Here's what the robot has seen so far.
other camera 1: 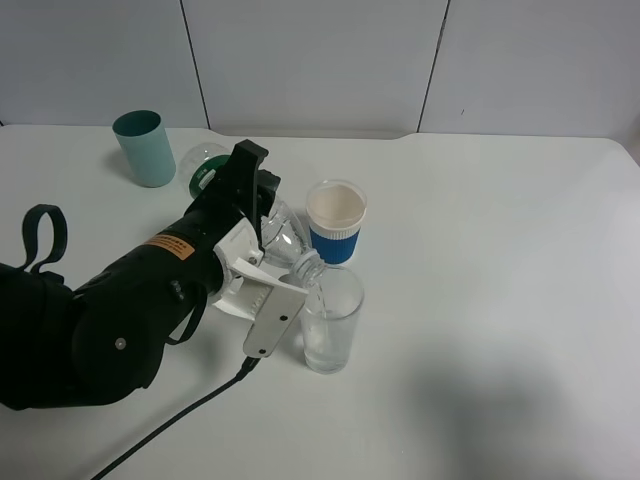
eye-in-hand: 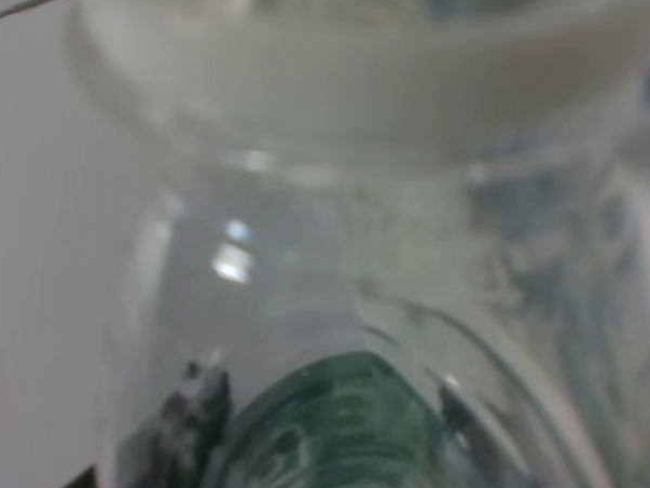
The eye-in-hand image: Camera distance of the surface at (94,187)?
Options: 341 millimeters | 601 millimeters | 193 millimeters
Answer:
193 millimeters
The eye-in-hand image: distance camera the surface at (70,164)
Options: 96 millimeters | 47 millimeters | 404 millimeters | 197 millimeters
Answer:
197 millimeters
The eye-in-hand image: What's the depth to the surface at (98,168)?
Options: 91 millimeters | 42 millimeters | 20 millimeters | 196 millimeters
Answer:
196 millimeters
